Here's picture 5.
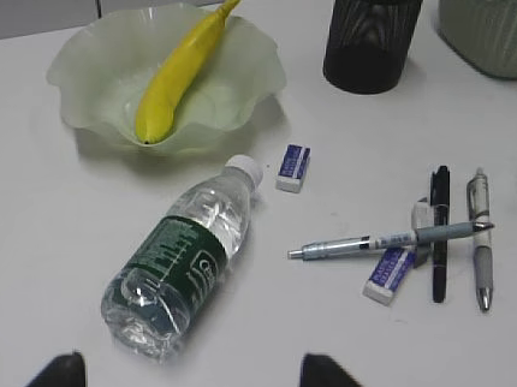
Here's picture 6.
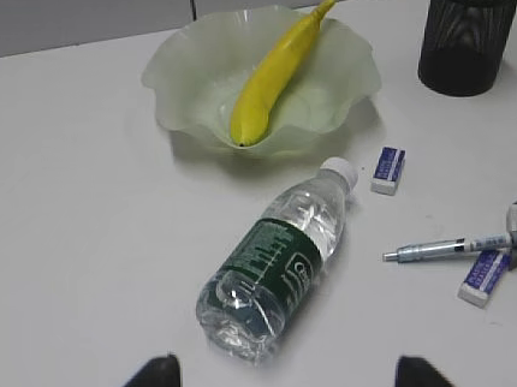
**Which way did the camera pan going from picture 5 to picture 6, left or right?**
left

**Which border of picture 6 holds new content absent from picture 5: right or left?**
left

